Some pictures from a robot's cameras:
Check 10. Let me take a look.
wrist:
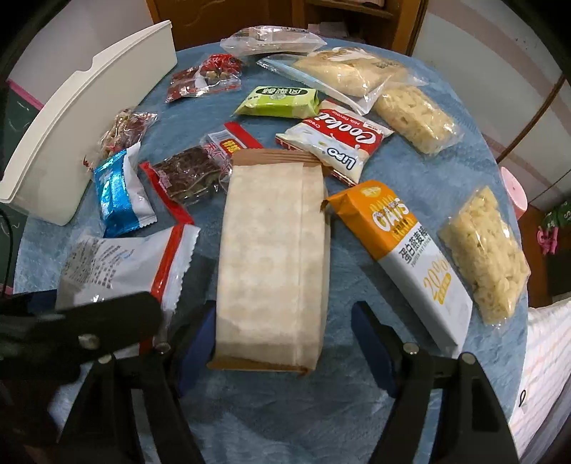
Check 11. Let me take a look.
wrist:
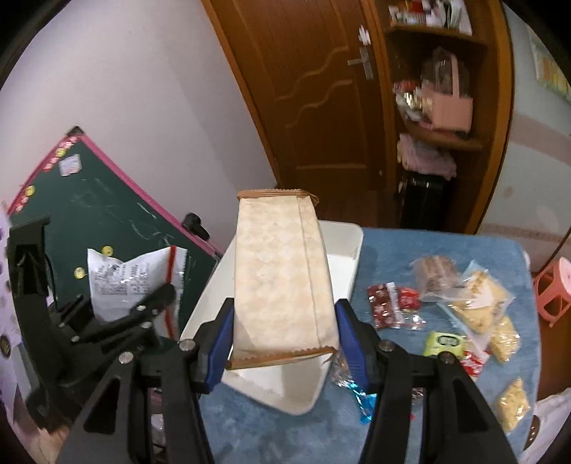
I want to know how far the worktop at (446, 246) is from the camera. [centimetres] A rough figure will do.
37 centimetres
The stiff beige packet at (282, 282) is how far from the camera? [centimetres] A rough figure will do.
11 centimetres
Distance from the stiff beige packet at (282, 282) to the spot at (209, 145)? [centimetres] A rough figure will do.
112 centimetres
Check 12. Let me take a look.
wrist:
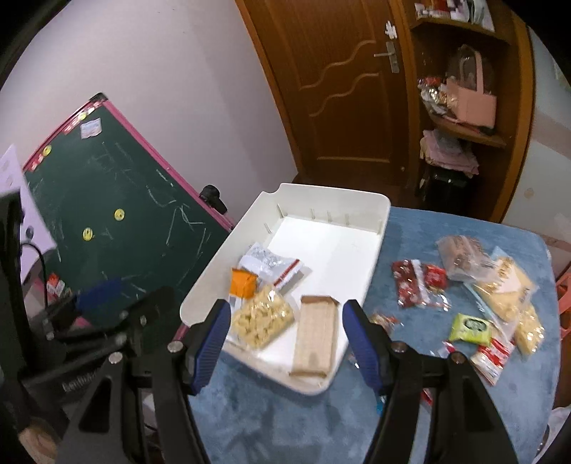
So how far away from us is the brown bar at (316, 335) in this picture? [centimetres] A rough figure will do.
30 centimetres
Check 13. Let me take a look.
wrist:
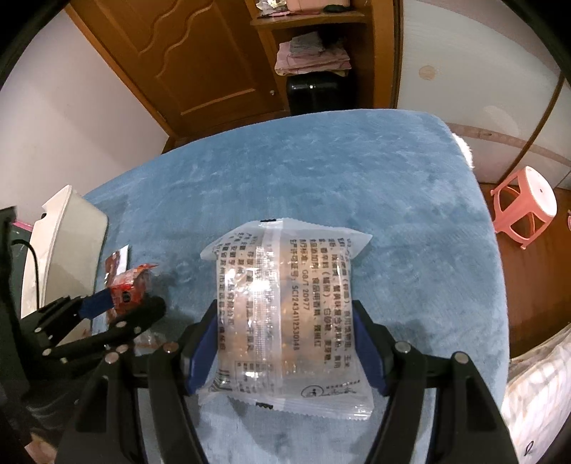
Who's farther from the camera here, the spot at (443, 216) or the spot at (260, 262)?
the spot at (443, 216)
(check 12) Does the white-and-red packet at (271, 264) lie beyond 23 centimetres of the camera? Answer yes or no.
yes
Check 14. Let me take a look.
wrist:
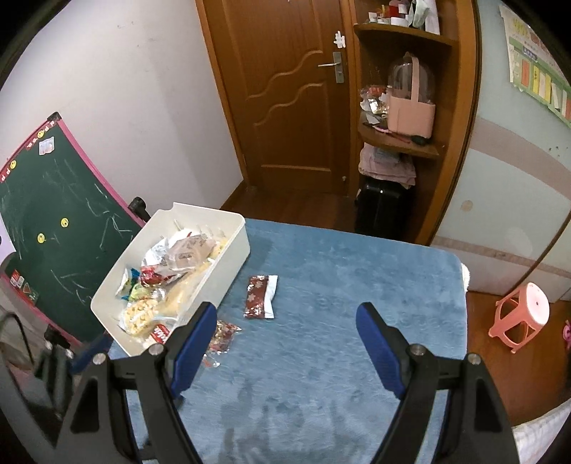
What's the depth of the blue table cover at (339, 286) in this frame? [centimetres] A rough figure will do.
37 centimetres
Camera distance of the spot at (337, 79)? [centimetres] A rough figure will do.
92 centimetres
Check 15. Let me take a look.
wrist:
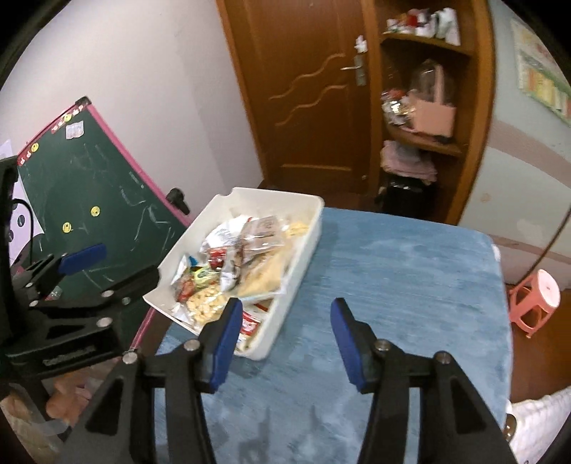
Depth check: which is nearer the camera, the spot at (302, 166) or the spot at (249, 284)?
the spot at (249, 284)
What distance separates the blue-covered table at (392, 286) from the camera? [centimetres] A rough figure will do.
35 centimetres
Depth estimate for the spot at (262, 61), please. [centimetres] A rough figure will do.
100 centimetres
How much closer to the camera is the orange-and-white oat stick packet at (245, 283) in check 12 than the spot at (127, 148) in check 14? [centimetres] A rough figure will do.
40 centimetres
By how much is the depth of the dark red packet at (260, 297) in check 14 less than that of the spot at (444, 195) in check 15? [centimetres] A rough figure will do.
41 centimetres
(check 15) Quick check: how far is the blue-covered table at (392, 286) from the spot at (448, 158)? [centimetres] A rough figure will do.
77 centimetres
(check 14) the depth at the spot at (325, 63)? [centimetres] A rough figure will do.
86 centimetres
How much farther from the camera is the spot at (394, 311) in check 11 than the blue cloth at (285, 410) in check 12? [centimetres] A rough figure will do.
8 centimetres
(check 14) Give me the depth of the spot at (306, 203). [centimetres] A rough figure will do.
154 centimetres
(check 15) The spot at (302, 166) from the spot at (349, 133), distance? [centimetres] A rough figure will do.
46 centimetres
